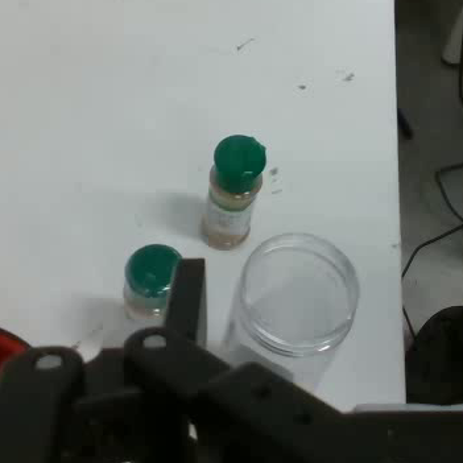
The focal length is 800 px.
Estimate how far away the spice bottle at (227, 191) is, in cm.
55.7
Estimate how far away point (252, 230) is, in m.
0.621
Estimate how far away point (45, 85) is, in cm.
67.5
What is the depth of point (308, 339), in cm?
39.5
